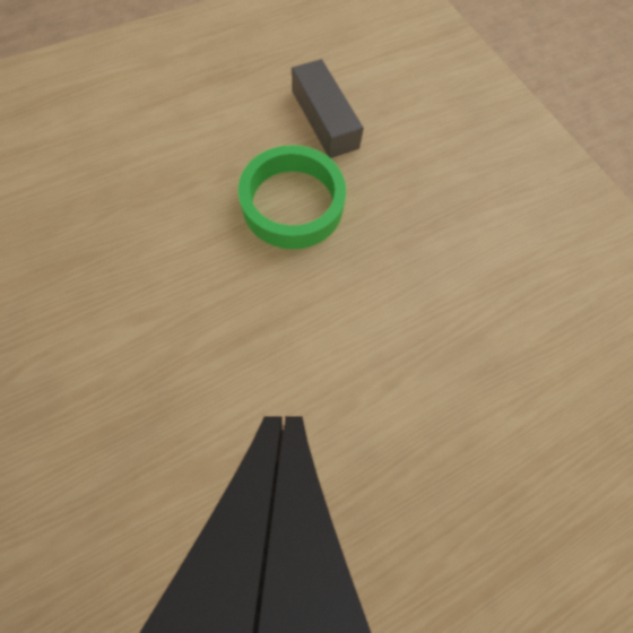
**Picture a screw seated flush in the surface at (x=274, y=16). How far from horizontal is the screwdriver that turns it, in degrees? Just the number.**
90

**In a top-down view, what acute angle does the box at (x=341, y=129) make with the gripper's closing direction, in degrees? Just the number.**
66

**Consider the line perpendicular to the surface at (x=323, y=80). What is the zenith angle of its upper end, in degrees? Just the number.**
0

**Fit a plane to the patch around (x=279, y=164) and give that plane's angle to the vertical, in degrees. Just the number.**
0

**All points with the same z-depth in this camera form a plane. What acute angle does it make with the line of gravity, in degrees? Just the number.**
71

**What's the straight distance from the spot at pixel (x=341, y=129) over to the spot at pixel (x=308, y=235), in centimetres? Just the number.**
11

